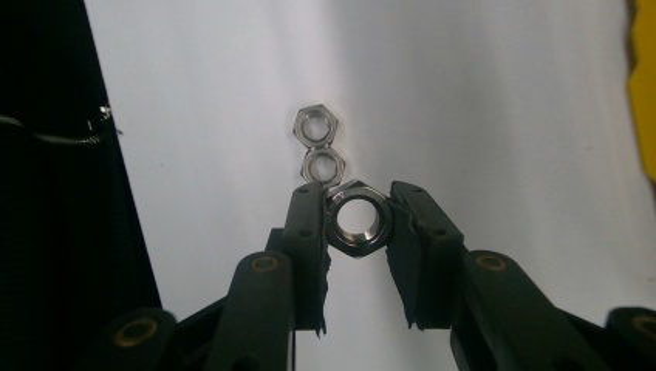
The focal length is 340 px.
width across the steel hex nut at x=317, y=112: 0.022 meters
